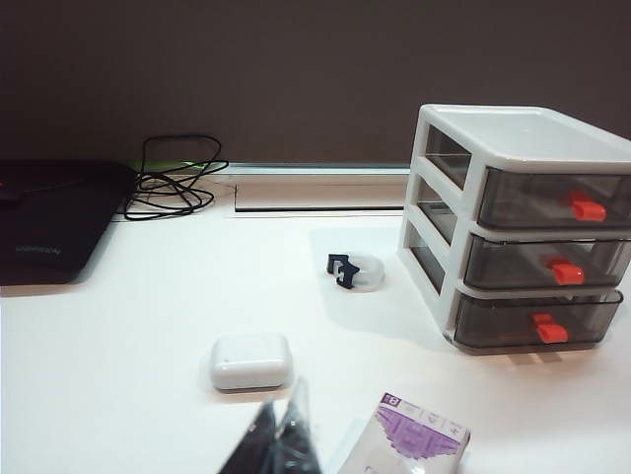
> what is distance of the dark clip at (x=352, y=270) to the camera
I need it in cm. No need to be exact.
The dark clip at (x=352, y=270) sits about 42 centimetres away.
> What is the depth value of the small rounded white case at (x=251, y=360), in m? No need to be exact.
Close to 0.30 metres.
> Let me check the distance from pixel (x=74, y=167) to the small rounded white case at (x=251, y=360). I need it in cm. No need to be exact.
44 centimetres
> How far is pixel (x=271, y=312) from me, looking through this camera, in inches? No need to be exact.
15 inches from the camera.
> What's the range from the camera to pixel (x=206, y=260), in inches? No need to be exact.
Looks like 18 inches.
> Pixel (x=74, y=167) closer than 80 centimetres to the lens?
yes
